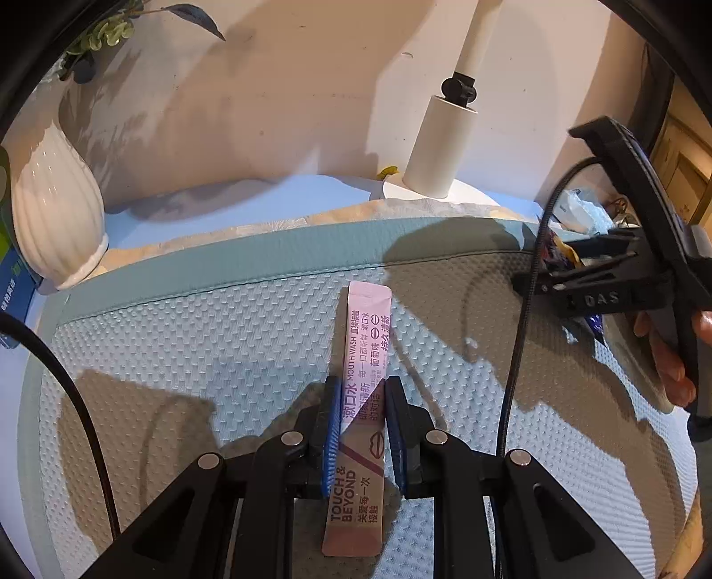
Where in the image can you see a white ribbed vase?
(54, 214)

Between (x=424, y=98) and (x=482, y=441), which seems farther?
(x=424, y=98)

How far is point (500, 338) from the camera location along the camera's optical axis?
0.533ft

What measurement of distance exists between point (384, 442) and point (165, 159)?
0.315 meters

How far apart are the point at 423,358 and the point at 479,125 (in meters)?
0.300

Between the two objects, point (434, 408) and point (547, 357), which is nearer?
point (434, 408)

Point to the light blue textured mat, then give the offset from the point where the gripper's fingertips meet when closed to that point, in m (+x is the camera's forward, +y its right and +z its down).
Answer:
(200, 348), offset (-0.005, -0.081, -0.017)

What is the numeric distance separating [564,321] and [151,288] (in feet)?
1.019

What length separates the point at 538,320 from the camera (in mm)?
179

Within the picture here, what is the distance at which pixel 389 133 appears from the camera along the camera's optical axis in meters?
0.253

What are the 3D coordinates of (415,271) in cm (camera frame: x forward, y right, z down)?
(17.9, 3.9, -2.9)

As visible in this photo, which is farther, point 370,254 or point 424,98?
point 424,98

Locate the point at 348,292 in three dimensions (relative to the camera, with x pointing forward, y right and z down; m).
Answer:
(0.152, -0.005, -0.012)

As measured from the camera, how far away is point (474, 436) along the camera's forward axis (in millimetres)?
123

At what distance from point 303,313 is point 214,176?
0.211 meters

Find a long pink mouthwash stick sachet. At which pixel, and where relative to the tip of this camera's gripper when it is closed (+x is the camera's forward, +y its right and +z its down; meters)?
[363, 401], offset (-0.013, 0.003, 0.004)

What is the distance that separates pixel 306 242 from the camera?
6.73 inches

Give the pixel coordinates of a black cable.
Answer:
(525, 312)

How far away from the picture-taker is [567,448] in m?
0.122

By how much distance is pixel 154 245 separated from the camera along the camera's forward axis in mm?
172

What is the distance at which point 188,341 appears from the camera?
126 millimetres

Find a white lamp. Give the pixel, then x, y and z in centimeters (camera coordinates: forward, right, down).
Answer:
[441,147], at (20.9, 7.7, -15.3)
